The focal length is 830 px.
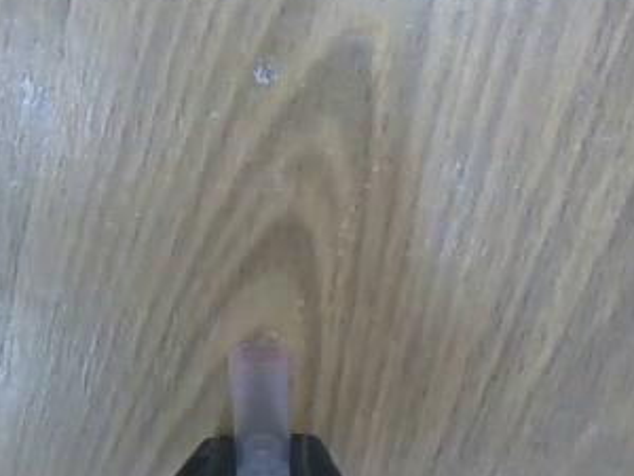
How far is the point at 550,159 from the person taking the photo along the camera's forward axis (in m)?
0.139

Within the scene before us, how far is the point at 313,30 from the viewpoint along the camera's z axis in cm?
13.3

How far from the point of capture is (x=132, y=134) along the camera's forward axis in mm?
136

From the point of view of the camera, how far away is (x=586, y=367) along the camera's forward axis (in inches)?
5.81

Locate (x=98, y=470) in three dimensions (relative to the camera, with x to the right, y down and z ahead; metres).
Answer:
(-0.041, 0.043, 0.149)

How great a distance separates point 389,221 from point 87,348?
0.187 ft

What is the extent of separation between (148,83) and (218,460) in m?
0.060

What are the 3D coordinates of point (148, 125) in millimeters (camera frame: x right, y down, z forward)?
(-27, -18, 136)

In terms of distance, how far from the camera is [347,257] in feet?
0.465

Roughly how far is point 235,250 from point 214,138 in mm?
19

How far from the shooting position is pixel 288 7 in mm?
132

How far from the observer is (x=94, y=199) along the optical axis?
13.8cm

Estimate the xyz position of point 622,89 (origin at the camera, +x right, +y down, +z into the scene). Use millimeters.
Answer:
(48, -23, 137)

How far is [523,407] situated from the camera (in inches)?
5.87

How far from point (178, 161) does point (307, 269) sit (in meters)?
0.028

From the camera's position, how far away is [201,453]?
0.131 meters

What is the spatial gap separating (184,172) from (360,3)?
0.038 metres
